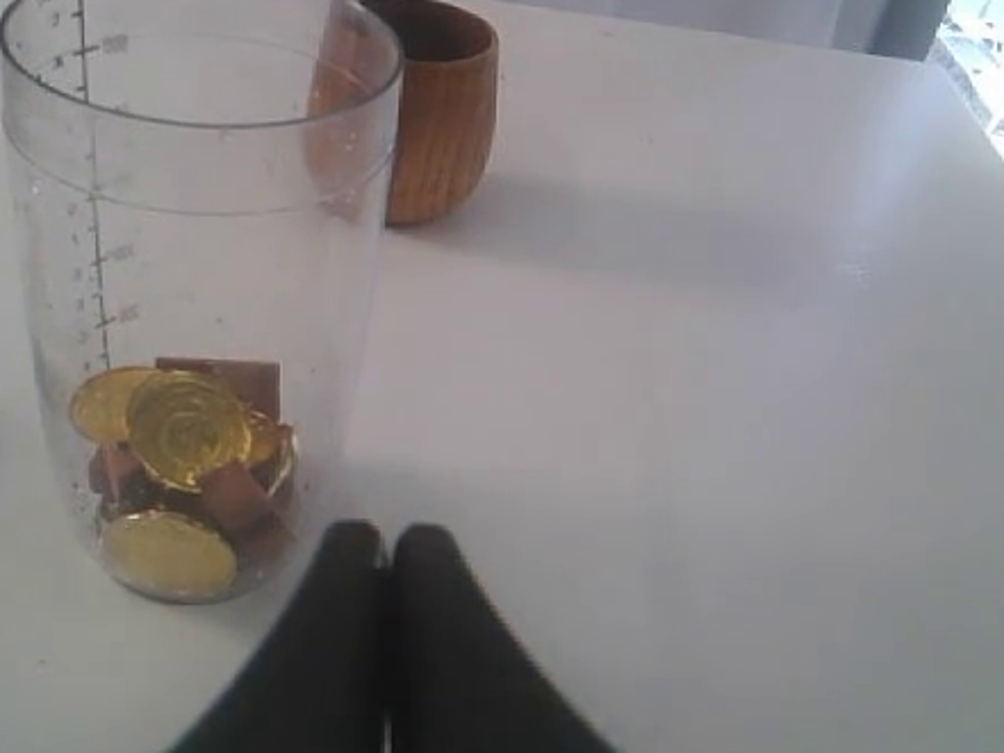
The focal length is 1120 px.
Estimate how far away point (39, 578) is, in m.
0.318
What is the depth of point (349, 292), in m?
0.267
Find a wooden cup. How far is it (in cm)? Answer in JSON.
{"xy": [424, 103], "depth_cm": 43.1}
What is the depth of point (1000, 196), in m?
0.571
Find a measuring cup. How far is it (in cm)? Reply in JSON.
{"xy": [201, 271], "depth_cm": 23.5}
